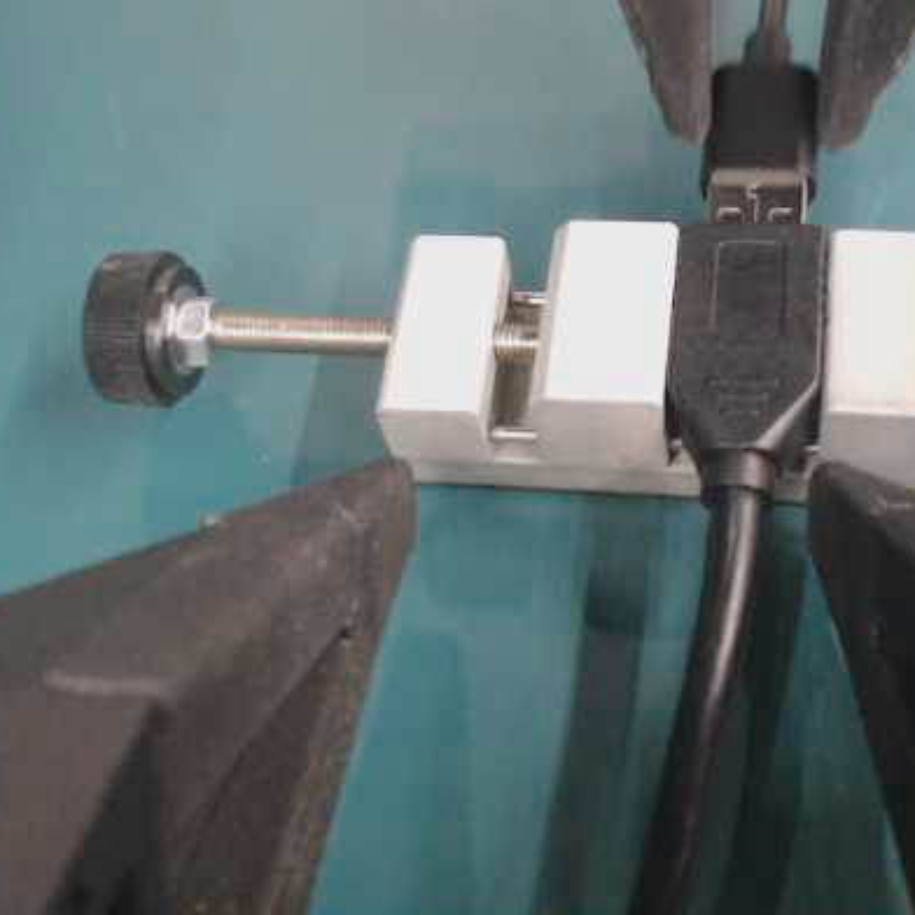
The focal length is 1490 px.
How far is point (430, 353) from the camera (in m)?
0.171
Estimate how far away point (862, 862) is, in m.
0.155
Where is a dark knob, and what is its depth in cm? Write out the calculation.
Location: (127, 351)
Opposite edges: (138, 402), (146, 252)
Size in pixels = sqrt((146 - 138)^2 + (402 - 252)^2) = 150 px
Real size: about 1.8 cm
Distance from the camera = focal length * real size / size in pixels = 1490 * 1.8 / 150 = 17.9 cm
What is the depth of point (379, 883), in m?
0.159
